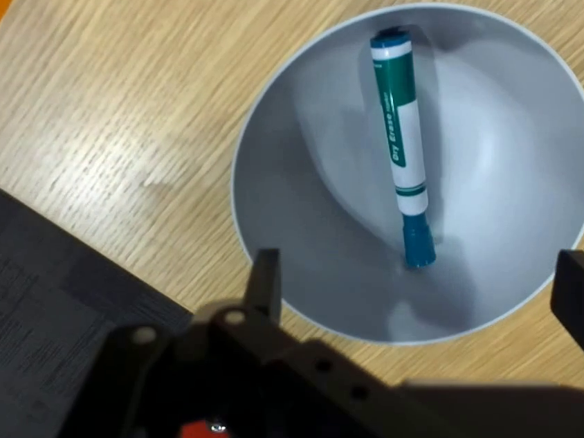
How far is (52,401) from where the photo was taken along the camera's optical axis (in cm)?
136.7

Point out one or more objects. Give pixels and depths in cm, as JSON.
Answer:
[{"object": "green marker", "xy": [406, 133], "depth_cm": 25.6}]

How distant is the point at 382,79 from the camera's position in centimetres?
24.6

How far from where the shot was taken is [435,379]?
0.366 meters

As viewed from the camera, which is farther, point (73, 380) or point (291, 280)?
point (73, 380)

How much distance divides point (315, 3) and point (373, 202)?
118 mm

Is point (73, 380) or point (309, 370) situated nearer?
point (309, 370)

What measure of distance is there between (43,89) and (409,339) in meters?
0.239

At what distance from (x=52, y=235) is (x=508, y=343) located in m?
1.047

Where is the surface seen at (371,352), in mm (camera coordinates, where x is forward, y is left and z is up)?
(357, -56, -94)

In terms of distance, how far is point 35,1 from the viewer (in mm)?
264

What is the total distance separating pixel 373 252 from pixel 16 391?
53.15 inches

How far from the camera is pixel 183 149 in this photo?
293 mm

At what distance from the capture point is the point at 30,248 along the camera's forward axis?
45.94 inches

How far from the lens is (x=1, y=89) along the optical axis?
0.933ft

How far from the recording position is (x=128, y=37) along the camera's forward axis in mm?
269

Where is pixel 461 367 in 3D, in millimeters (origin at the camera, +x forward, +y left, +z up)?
(362, -122, -107)

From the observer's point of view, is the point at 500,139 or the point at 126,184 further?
the point at 126,184
